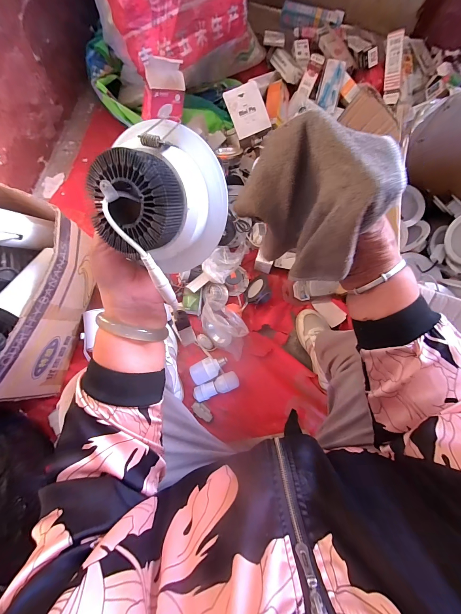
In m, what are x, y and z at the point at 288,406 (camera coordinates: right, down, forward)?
(0.167, 0.286, 0.789)

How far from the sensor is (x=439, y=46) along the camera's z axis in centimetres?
100.9

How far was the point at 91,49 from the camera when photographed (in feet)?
2.837

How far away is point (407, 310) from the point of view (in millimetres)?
280

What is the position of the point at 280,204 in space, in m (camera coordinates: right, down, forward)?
(0.052, -0.107, 0.289)

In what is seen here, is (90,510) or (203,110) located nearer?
(90,510)

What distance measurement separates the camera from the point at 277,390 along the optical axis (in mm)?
798

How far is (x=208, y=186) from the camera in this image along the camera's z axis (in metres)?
0.245

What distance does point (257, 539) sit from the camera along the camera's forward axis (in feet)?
0.646

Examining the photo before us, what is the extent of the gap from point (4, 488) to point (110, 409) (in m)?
0.624

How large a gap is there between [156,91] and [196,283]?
51.4cm

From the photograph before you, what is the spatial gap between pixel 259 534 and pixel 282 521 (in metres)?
0.024

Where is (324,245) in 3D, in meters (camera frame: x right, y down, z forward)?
(0.086, -0.056, 0.253)

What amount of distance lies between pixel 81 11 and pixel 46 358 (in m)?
1.078

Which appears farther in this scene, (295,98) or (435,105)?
(295,98)

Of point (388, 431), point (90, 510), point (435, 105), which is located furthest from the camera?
point (435, 105)

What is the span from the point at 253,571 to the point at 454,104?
876 millimetres

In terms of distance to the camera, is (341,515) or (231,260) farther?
(231,260)

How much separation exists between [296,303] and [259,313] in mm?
122

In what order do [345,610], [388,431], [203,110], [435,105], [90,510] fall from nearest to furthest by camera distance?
[345,610] → [90,510] → [388,431] → [435,105] → [203,110]

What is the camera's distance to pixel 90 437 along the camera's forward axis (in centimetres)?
26.3

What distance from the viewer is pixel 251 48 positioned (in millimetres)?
913

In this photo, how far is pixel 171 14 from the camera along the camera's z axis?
705 millimetres
